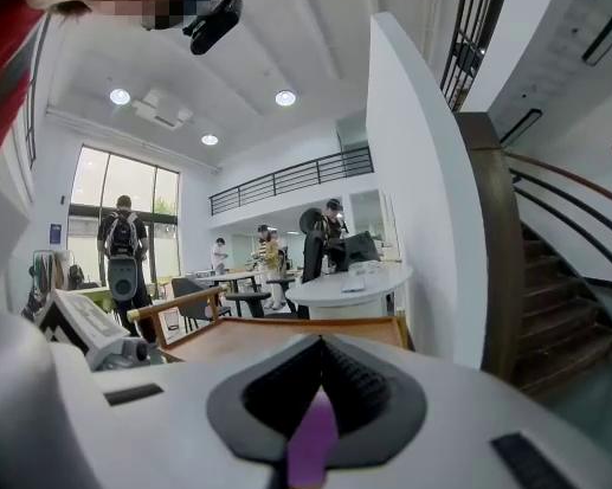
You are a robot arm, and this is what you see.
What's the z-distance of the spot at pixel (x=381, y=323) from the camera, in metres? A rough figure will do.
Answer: That's 0.41 m.
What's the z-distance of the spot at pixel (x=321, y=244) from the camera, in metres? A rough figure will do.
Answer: That's 0.80 m.
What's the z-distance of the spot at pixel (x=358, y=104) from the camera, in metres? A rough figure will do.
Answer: That's 3.71 m.
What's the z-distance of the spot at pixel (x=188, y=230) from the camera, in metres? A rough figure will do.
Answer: That's 4.54 m.
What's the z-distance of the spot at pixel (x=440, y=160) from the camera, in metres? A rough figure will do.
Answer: That's 0.38 m.
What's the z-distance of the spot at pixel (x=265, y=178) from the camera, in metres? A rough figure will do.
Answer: That's 4.57 m.
